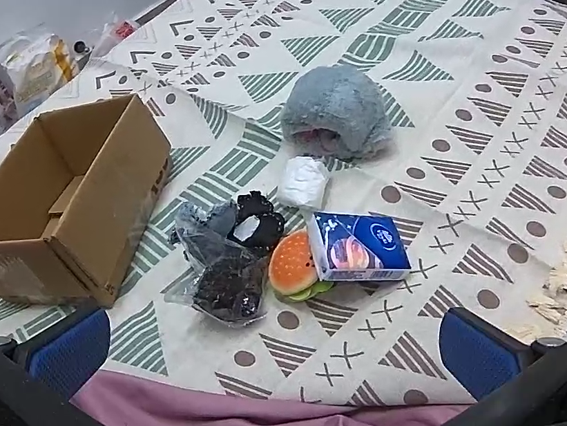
Comparing the real sizes of the box at (x=63, y=164) and the grey plush, the larger is the box.
Horizontal centring requires the box at (x=63, y=164) to move toward the right.
The horizontal direction the grey plush must move in the image to reach the box at (x=63, y=164) is left.
